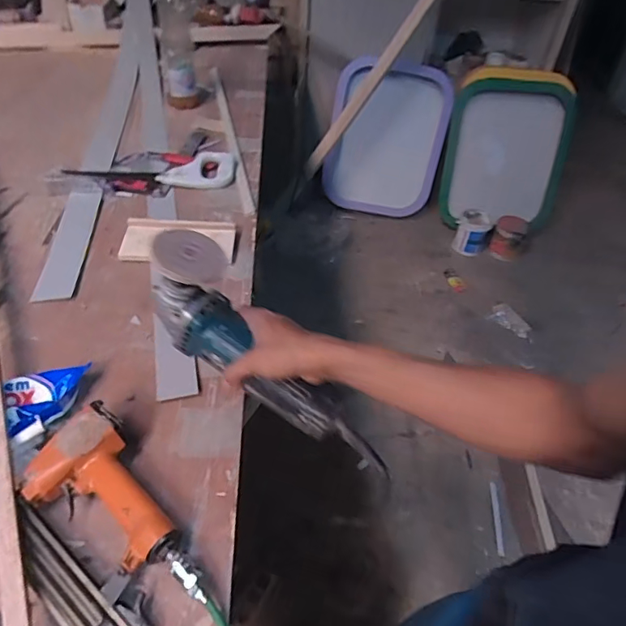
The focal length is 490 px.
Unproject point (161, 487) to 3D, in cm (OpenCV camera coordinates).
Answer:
(-17.9, 20.7, 57.8)

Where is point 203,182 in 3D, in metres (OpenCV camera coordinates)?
(-0.235, -0.281, 1.053)

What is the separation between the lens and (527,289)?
2.186 metres

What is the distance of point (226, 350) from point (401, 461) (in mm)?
1125

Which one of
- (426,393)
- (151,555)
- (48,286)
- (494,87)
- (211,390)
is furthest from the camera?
(494,87)

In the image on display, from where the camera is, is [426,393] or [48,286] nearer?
[426,393]

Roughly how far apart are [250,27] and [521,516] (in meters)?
1.855

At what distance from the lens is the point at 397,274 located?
2.197m

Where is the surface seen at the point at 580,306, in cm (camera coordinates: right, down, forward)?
(117.4, -2.7, 213.8)

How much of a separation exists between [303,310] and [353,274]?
0.344 metres

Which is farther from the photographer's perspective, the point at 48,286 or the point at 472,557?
the point at 472,557

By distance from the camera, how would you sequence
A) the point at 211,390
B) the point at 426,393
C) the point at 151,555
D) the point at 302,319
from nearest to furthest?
the point at 426,393, the point at 151,555, the point at 211,390, the point at 302,319

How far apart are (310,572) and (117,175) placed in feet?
3.655

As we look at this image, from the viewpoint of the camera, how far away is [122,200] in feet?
3.242

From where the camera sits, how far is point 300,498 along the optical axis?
143.5 centimetres

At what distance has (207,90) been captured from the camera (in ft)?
4.590

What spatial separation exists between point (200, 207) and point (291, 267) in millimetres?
1060

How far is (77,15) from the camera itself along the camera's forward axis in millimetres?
1630

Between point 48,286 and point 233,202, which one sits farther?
point 233,202

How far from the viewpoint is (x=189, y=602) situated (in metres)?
0.497

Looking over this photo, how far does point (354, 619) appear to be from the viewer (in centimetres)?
123.4

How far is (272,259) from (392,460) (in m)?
0.968

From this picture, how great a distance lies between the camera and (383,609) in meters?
1.283
